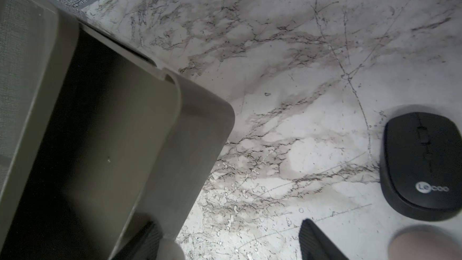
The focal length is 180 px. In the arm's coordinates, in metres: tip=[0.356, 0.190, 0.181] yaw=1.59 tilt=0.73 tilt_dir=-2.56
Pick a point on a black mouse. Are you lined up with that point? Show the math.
Black mouse: at (424, 165)
Going straight down, the gripper lands at: (278, 189)
Offset right in the picture: about 0.137 m
Offset up in the picture: about 0.034 m
Picture right, in the arm's axes = (cos(yaw), sin(yaw)) = (cos(1.59), sin(1.59)) = (-0.019, 1.000)
Picture up, in the arm's axes = (-sin(yaw), cos(yaw)) = (-1.000, -0.019)
Move = offset right * picture right + offset up * picture up = 0.137 * (-0.019, 1.000) + 0.034 * (-1.000, -0.019) = (-0.037, 0.136) m
Target = tip + move = (0.356, 0.190) + (-0.037, 0.136) = (0.319, 0.326) m
Distance to move = sqrt((-0.037)^2 + 0.136^2) = 0.141 m
Lined up (within 0.02 m)? 0.141 >= 0.02, so no
